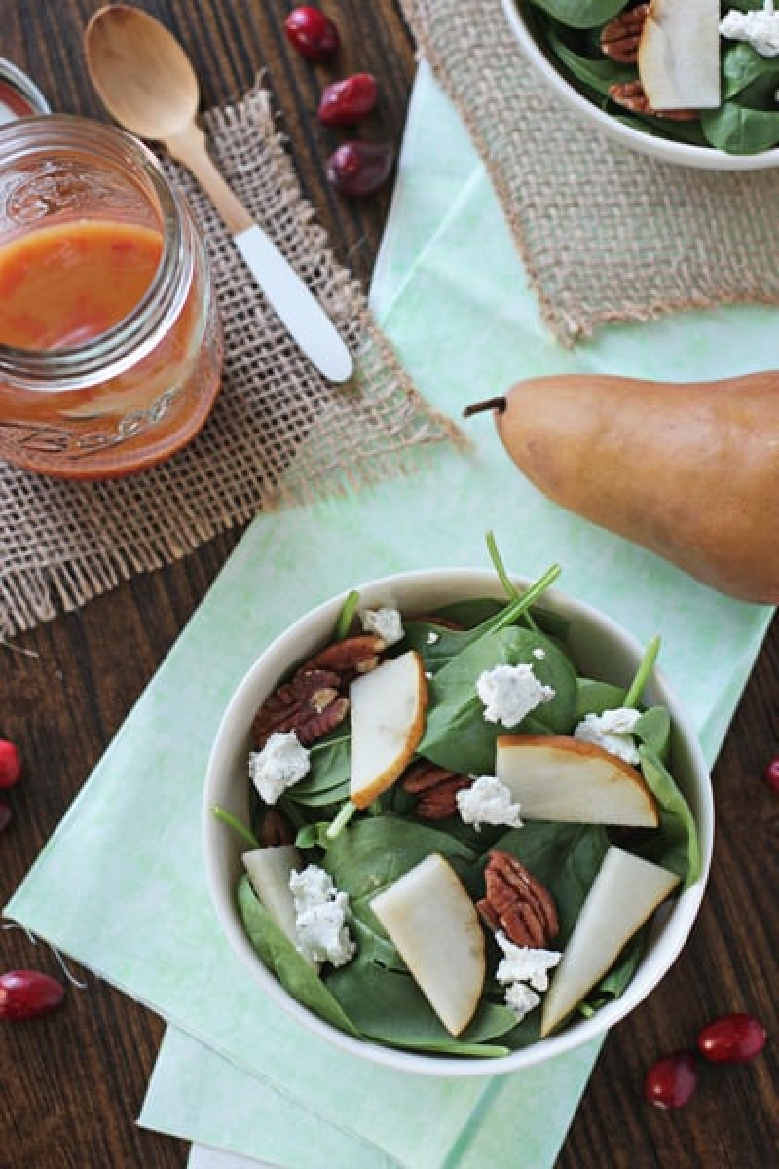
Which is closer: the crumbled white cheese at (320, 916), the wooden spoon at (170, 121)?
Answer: the crumbled white cheese
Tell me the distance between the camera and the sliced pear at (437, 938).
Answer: about 23.6 in
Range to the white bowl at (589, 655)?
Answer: about 25.9 in
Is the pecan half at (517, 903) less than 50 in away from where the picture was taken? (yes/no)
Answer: yes
